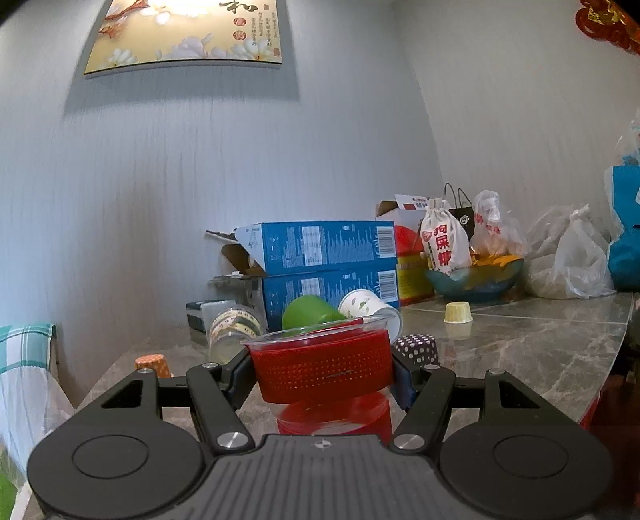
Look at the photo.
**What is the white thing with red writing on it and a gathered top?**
It is a white drawstring cloth bag with red characters printed on it.

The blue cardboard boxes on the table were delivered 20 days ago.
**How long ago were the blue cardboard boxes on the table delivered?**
20 days ago.

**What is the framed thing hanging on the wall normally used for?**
It is normally used to decorate a room.

**ok so the marble table @ (519, 360) and the spot @ (323, 370), which one is further away from the camera in this shot**
The marble table.

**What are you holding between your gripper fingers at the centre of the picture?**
It is a red plastic container with a clear rim.

